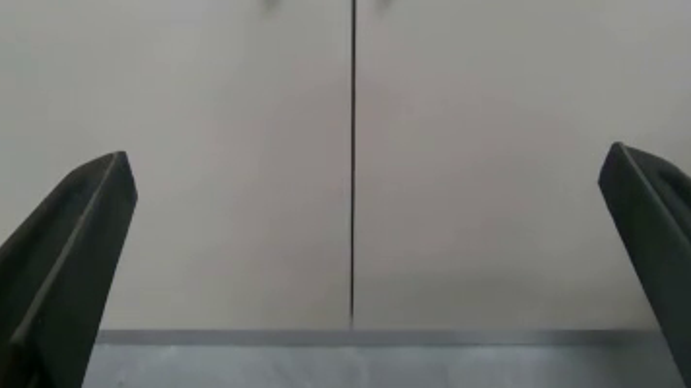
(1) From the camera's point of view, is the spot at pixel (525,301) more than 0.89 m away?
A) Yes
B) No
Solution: B
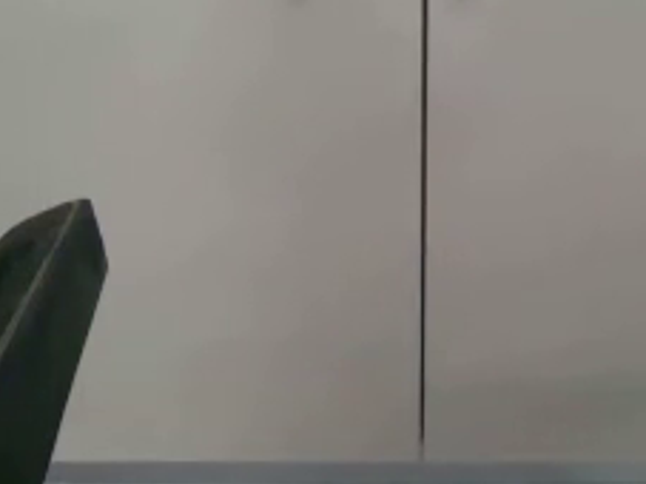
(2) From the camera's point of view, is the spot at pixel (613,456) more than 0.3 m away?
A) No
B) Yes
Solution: B
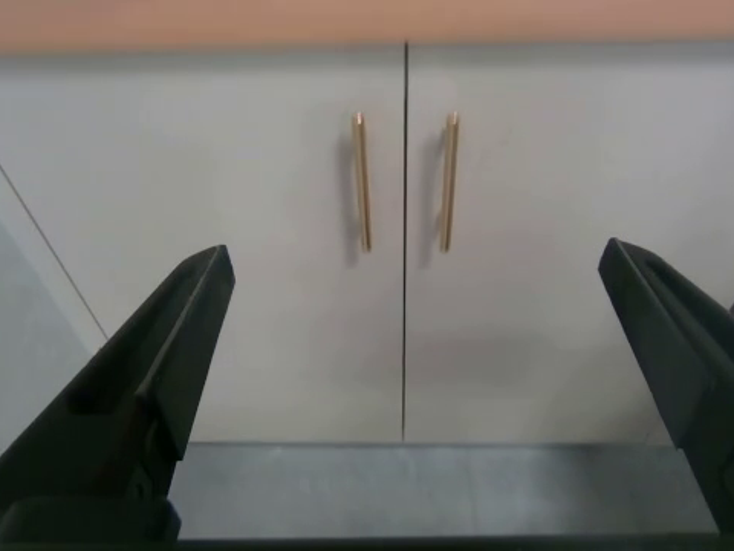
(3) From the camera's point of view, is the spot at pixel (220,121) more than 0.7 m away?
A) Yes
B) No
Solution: B
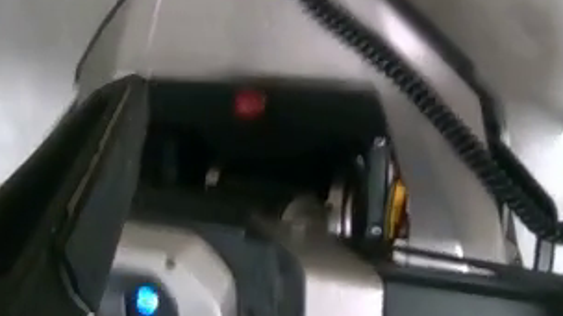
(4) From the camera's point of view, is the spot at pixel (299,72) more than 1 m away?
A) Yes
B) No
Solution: B
